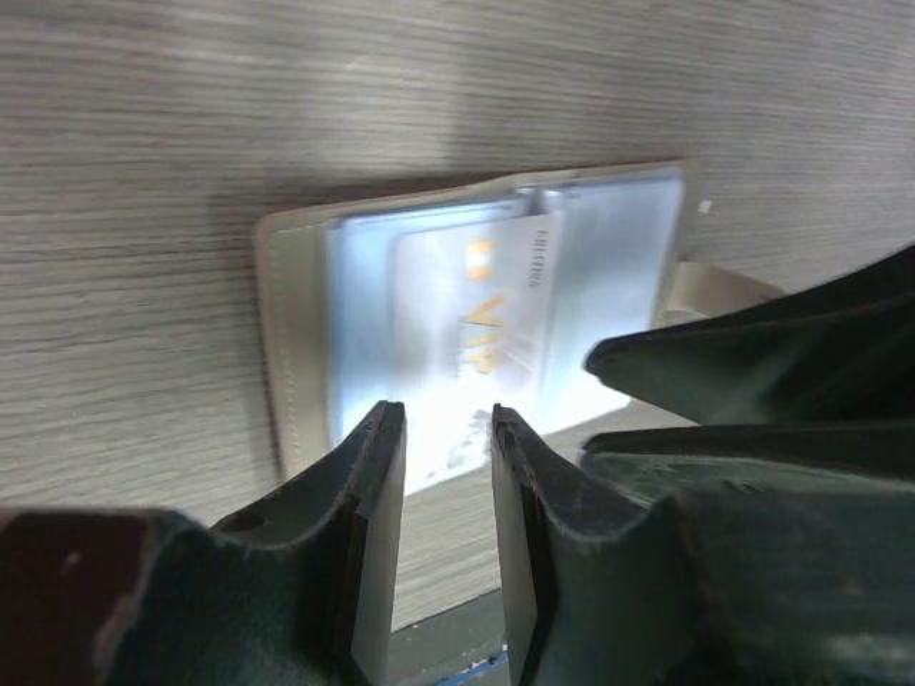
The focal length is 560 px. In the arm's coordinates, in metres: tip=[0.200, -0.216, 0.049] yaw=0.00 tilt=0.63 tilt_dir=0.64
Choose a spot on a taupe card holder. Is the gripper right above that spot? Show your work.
Taupe card holder: at (293, 359)
Spot straight below the gripper: (414, 382)
Error right in the image ≈ -0.032 m
Error up in the image ≈ 0.015 m
Image right, in the arm's axes = (cos(yaw), sin(yaw)) = (cos(0.00), sin(0.00)) = (1.000, 0.000)
Image up, in the arm's axes = (-sin(yaw), cos(yaw)) = (0.000, 1.000)
Move = error right × image right + error up × image up = -0.032 × (1.000, 0.000) + 0.015 × (0.000, 1.000) = (-0.032, 0.015) m
Target = tip + move = (0.200, -0.216) + (-0.032, 0.015) = (0.168, -0.201) m
Distance to move = √((-0.032)² + 0.015²) = 0.035 m
Lined up (within 0.02 m)? 0.035 ≥ 0.02, so no
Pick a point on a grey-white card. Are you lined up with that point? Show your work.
Grey-white card: at (472, 306)
Spot straight below the gripper: (414, 382)
Error right in the image ≈ 0.020 m
Error up in the image ≈ 0.019 m
Image right, in the arm's axes = (cos(yaw), sin(yaw)) = (cos(0.00), sin(0.00)) = (1.000, 0.000)
Image up, in the arm's axes = (-sin(yaw), cos(yaw)) = (0.000, 1.000)
Move = error right × image right + error up × image up = 0.020 × (1.000, 0.000) + 0.019 × (0.000, 1.000) = (0.020, 0.019) m
Target = tip + move = (0.200, -0.216) + (0.020, 0.019) = (0.220, -0.197) m
Distance to move = √(0.020² + 0.019²) = 0.028 m
Lined up (within 0.02 m)? 0.028 ≥ 0.02, so no
